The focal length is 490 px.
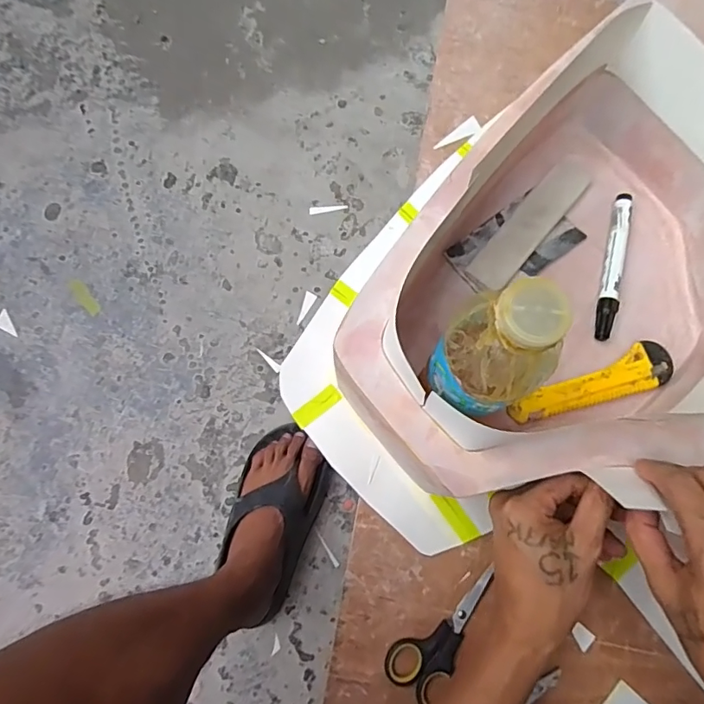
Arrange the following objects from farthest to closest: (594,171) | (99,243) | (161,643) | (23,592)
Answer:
(99,243) > (23,592) > (594,171) > (161,643)

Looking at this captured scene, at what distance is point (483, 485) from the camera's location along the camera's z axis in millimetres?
327

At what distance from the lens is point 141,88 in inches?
32.94

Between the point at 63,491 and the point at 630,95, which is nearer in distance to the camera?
the point at 630,95

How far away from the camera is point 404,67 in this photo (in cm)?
87.1

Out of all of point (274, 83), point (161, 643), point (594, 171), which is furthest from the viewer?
point (274, 83)

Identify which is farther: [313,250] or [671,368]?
[313,250]

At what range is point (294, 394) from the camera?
46.7 cm

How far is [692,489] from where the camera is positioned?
277mm

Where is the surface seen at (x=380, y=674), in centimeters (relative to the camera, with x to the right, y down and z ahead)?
(2.4, 27.0, 41.3)

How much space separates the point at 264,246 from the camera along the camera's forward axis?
2.522ft

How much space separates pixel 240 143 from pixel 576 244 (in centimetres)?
58.8

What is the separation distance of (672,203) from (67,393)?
2.546 ft

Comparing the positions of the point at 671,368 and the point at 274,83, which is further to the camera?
the point at 274,83

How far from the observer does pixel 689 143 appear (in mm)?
405

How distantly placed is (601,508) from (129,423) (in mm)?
606

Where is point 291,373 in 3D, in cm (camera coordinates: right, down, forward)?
(-5.7, 2.0, 47.1)

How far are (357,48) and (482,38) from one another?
1.236 feet

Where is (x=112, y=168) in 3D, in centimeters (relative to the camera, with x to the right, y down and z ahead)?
(-39.0, -30.0, 80.3)

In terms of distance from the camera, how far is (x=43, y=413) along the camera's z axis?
705 mm

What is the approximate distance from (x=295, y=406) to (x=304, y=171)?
1.590 ft

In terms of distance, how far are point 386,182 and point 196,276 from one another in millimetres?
339

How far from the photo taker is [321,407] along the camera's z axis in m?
0.466
